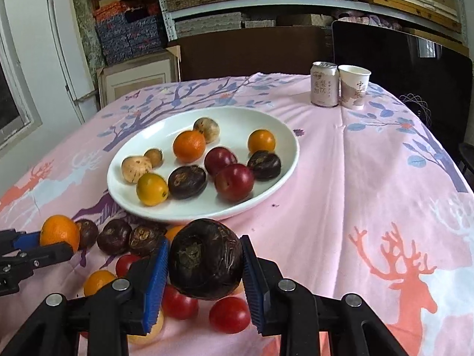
width of the dark passion fruit at (188, 181): 45 millimetres
3D dist the dark passion fruit at (188, 181) to the paper cup at (355, 77): 384 millimetres
Euclidean the can at (324, 72)–the red tomato at (121, 264): 471 millimetres
